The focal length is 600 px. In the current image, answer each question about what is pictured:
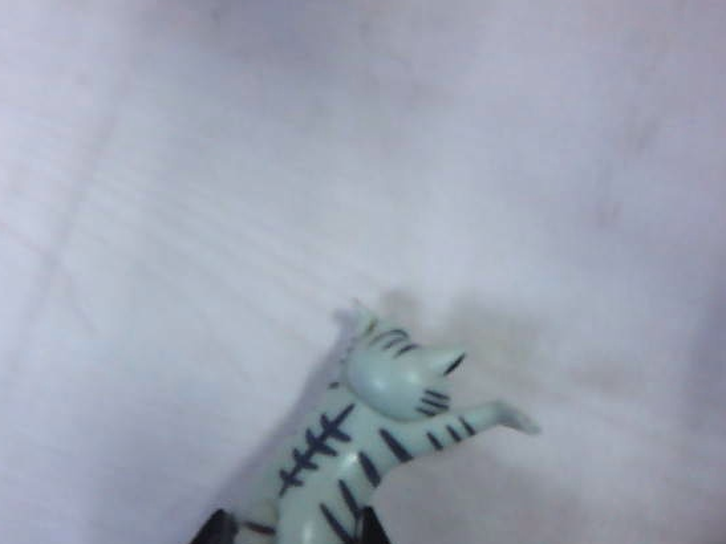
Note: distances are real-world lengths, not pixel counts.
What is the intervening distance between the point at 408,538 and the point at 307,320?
4.7cm

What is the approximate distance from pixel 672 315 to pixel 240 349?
8.5cm

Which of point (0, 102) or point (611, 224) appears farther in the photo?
point (0, 102)

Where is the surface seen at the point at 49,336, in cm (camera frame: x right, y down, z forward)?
(-7.2, 1.5, 13.8)

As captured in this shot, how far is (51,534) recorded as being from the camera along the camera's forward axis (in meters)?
0.127

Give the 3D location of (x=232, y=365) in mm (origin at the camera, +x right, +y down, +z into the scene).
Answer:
(-28, 20, 128)

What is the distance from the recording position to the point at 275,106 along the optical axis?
14.0 cm

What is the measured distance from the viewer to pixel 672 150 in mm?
120

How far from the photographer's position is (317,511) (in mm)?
93

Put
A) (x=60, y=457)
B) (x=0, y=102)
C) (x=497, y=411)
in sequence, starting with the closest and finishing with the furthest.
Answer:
(x=497, y=411) → (x=60, y=457) → (x=0, y=102)

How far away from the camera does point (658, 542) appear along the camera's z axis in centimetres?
10.5

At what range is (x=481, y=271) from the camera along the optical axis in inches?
4.79

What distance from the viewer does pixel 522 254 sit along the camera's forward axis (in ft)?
0.396

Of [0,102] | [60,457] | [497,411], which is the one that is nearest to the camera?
[497,411]

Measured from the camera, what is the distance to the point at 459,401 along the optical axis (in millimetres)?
117

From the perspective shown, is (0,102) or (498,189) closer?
(498,189)

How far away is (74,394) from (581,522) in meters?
0.108

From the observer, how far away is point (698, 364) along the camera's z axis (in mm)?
110

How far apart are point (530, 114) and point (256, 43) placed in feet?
0.217

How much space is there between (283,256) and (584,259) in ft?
0.202

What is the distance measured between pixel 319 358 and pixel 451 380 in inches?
1.08

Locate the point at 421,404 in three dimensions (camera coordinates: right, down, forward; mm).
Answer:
(10, 23, 103)

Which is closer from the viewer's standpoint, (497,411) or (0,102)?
(497,411)
